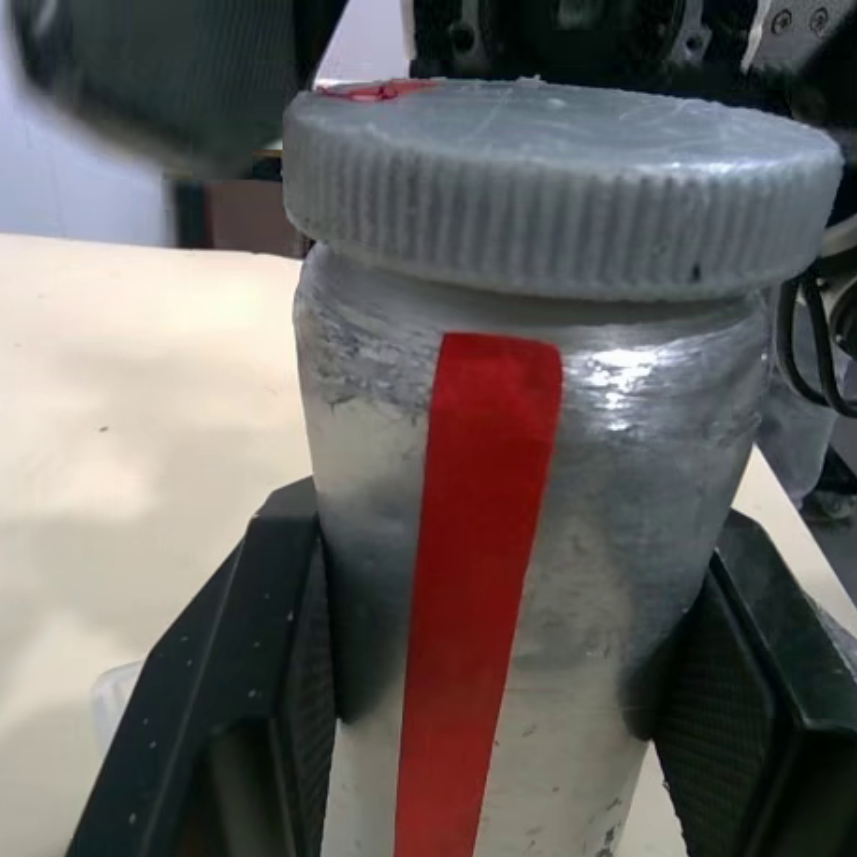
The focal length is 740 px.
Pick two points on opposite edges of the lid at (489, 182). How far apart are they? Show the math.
Physical size ≈ 4.5 cm
Endpoints: (285, 160), (826, 220)
Size in pixels = √((826 − 285)² + (220 − 160)²) = 544 px
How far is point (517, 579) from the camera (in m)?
0.062
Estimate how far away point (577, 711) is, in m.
0.071
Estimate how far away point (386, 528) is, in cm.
6.5
